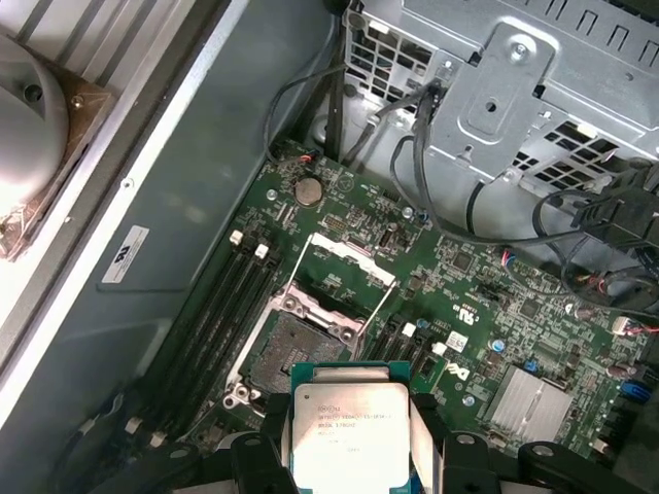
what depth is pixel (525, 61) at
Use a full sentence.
The depth of pixel (525, 61) is 0.223 metres.
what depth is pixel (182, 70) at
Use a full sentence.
The depth of pixel (182, 70) is 0.157 metres.
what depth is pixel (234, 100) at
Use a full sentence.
The depth of pixel (234, 100) is 0.214 metres.
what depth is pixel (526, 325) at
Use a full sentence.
The depth of pixel (526, 325) is 0.292 metres.
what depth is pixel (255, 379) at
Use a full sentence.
The depth of pixel (255, 379) is 0.290 metres.
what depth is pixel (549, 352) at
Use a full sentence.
The depth of pixel (549, 352) is 0.290 metres.
